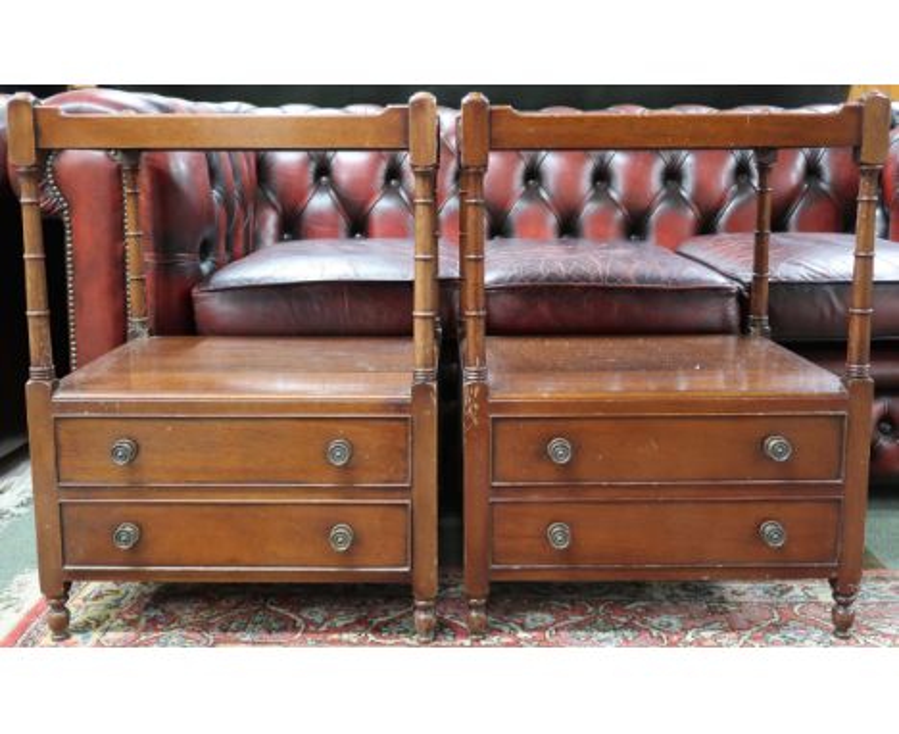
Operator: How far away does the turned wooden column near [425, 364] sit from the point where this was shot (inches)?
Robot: ~73 inches.
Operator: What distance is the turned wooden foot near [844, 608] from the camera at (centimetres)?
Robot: ~192 centimetres.
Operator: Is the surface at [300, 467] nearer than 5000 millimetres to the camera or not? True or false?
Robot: True.
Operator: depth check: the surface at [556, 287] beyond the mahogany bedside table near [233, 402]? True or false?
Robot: True.
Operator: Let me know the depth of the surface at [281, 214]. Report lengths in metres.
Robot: ~2.74 metres.
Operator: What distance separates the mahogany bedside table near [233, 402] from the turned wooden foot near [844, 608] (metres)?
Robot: ~0.79 metres.
